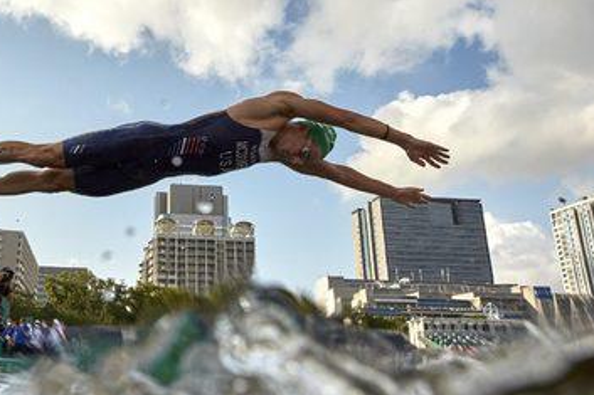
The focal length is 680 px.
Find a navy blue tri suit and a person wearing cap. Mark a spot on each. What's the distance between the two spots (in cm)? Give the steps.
Navy blue tri suit: pixel (162, 152), depth ≈ 273.0 cm
Person wearing cap: pixel (184, 152), depth ≈ 272.1 cm
Difference across the image ≈ 8.9 cm
Depth difference = 273.0 − 272.1 = 0.9 cm
Straight-line distance = √(difference across the image² + depth difference²) = √(8.9² + 0.9²) = 8.9 cm
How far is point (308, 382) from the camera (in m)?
1.041
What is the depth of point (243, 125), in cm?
270.3
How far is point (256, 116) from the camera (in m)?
2.698
